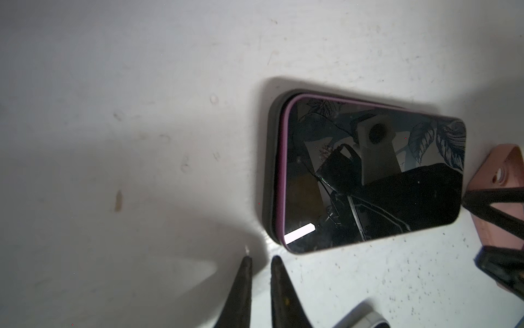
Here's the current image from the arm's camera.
(1) What's the left-right separation from the fingertips to the phone located at (x=368, y=176) in m?
Solution: right by 0.062 m
(2) The phone located at (x=368, y=176): how far above or below the gripper axis, as the wrist camera sees it in m?
Solution: up by 0.034 m
(3) Determine the axial distance between the fingertips and the phone located at (x=368, y=176). Report lengths in m.
Solution: 0.026 m
